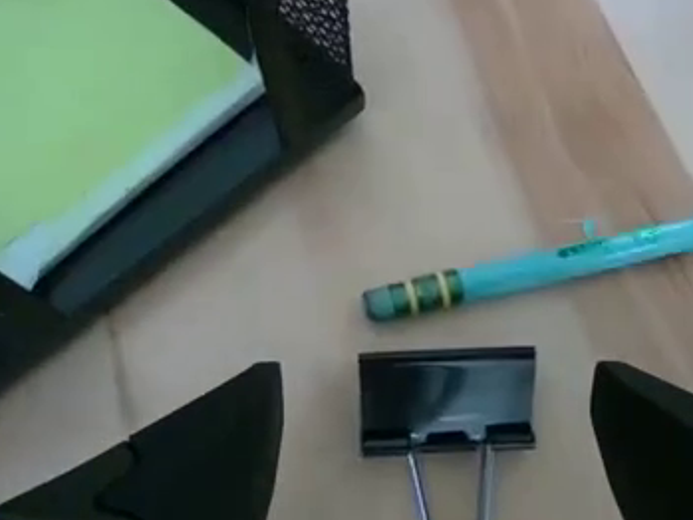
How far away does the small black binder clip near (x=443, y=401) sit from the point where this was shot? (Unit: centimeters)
12.3 cm or so.
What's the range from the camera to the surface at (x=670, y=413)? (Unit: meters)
Somewhere near 0.080 m.
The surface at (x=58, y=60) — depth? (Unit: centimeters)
I'd estimate 15.5 cm.
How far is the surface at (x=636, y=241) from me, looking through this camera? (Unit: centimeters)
I'd estimate 13.2 cm.
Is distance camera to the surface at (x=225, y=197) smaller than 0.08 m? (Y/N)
N
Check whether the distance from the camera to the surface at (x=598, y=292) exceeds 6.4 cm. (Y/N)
Y
